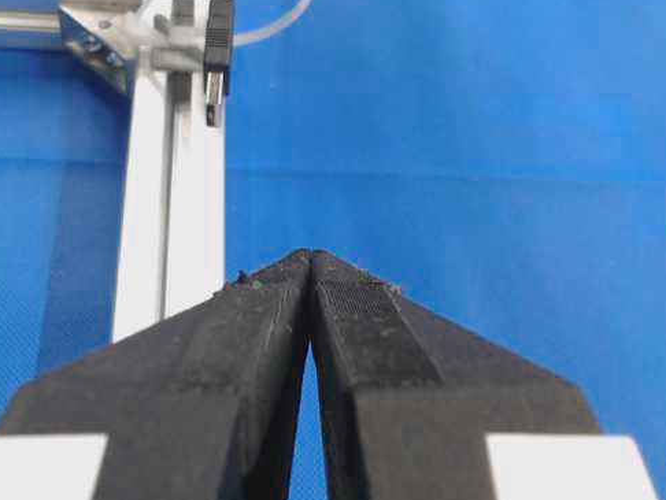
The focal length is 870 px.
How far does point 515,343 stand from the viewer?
27.8 cm

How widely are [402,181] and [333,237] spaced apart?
3.8 centimetres

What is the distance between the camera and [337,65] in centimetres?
34.7

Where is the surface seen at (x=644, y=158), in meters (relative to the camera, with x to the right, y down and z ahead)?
(0.121, -0.036, 0.342)

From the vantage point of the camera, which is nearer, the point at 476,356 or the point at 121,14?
the point at 476,356

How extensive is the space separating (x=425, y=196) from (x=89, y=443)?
251 mm

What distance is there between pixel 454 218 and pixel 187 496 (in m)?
0.251

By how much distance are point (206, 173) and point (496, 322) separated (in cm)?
10.4

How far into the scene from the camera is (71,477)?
65 mm

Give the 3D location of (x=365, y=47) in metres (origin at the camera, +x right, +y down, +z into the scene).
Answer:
(0.013, -0.083, 0.356)

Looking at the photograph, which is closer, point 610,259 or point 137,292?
point 137,292

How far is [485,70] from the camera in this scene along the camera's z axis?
0.360 metres

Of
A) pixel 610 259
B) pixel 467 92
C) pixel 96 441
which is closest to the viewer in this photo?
pixel 96 441

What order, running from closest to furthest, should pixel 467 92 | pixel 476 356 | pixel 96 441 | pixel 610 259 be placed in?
pixel 96 441 → pixel 476 356 → pixel 610 259 → pixel 467 92

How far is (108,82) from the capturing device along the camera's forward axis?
12.30 inches

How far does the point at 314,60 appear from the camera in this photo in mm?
346

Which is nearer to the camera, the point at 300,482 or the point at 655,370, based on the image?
the point at 300,482

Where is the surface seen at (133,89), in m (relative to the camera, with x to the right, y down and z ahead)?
(-0.070, -0.057, 0.304)

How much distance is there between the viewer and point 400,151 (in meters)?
0.323

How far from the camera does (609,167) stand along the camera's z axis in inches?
13.19

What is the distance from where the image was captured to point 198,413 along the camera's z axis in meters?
0.072

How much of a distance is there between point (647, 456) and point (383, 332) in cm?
19.1

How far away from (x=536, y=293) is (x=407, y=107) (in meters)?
0.092
